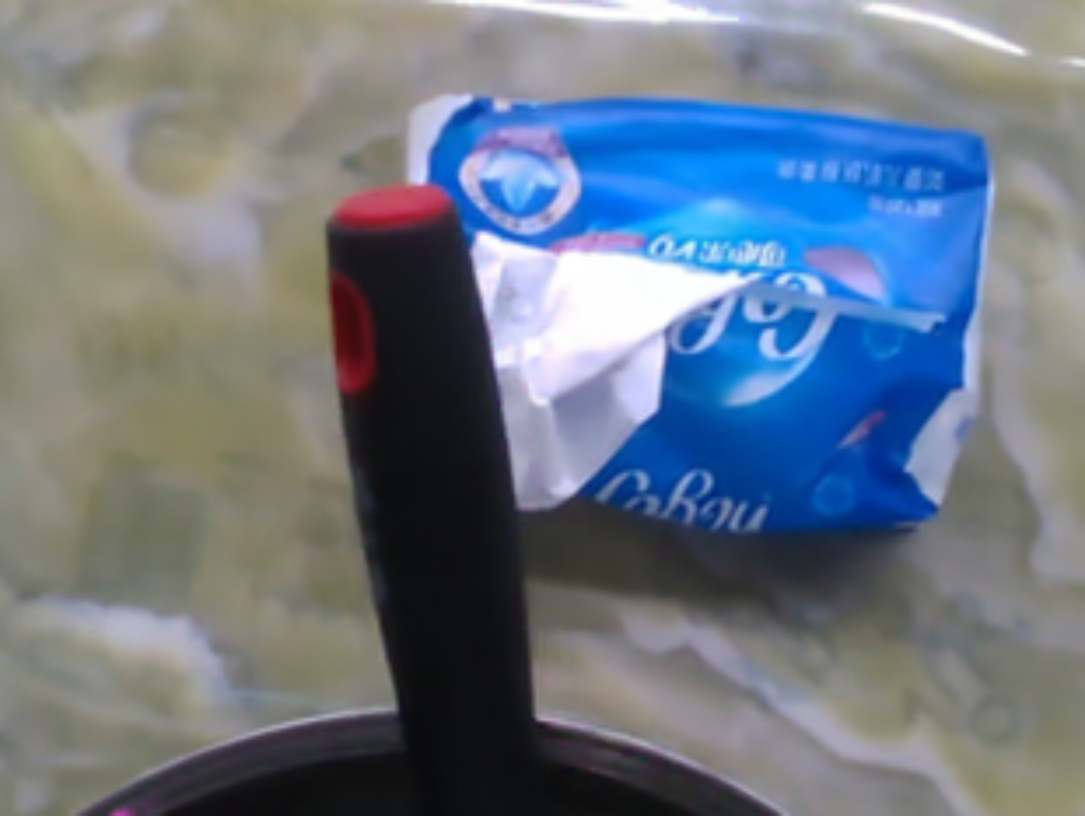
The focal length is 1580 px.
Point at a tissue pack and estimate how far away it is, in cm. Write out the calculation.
Location: (792, 218)
Opposite edges: (678, 521), (704, 101)
Apparent size = sqrt((704 - 678)**2 + (521 - 101)**2) = 421 px
Actual size ~ 10.6 cm
Distance from the camera = focal length * actual size / apparent size = 1580 * 10.6 / 421 = 39.8 cm
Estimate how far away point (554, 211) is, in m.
0.393
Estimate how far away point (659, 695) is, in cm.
42.2
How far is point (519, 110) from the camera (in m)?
0.402
